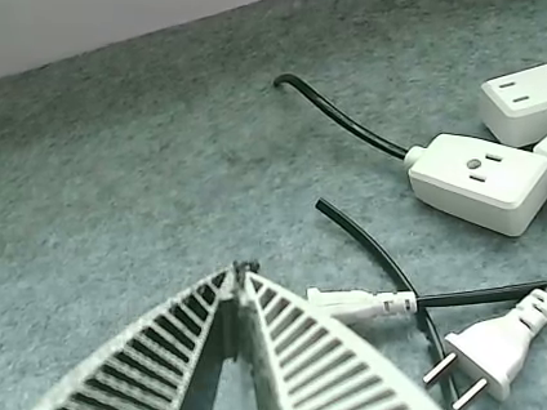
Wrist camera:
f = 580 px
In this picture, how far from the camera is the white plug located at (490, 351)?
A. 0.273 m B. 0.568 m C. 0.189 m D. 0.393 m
C

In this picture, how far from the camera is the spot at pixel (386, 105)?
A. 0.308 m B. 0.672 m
A

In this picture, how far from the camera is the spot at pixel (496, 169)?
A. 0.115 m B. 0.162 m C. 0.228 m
C

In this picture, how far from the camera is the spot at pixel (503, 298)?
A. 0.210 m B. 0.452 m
A

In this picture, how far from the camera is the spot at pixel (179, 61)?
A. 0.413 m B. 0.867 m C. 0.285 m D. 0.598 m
A

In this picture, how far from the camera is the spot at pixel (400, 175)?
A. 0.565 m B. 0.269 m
B

